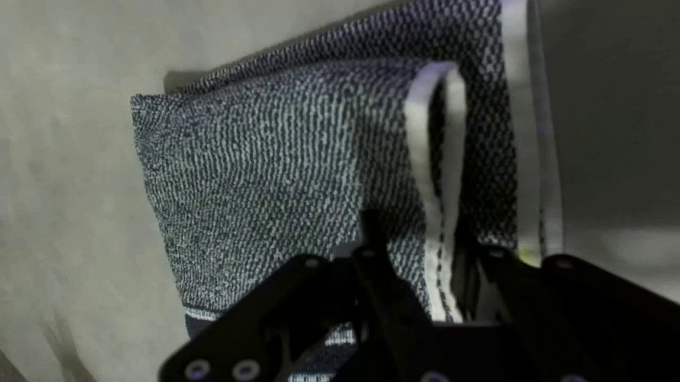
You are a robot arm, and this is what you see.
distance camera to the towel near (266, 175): 174 millimeters.
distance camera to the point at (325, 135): 149 millimeters.
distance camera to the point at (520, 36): 125 millimeters.
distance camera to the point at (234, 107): 170 millimeters.
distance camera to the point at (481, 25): 129 millimeters.
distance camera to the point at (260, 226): 188 millimeters.
